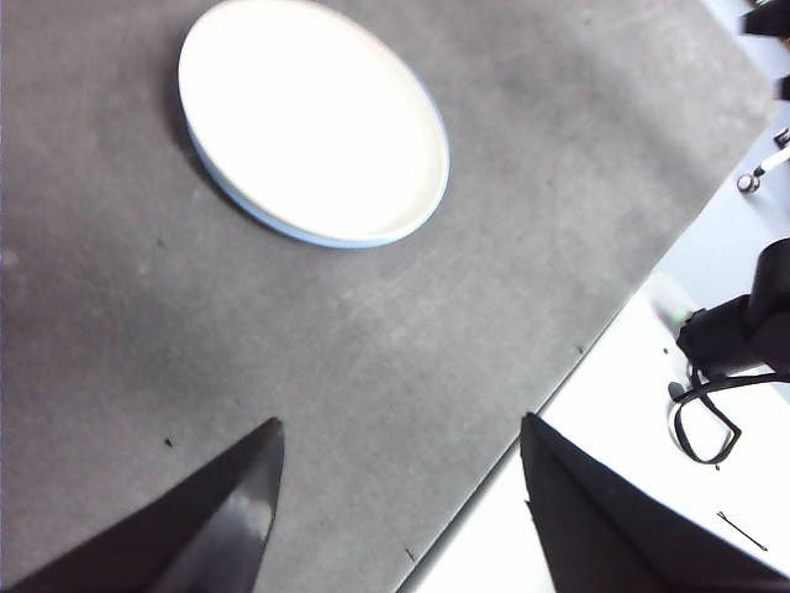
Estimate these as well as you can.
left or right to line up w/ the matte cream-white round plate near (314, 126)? left
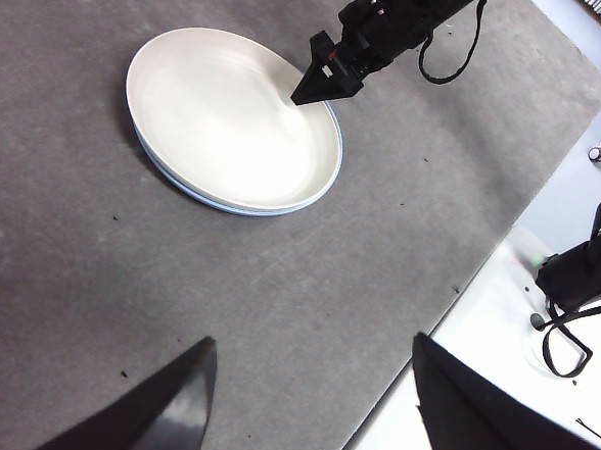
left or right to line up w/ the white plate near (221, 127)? left
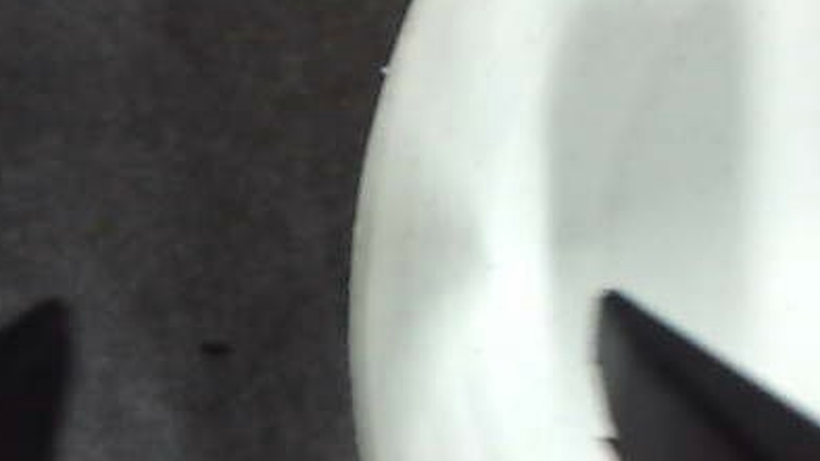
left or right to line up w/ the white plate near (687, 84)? right
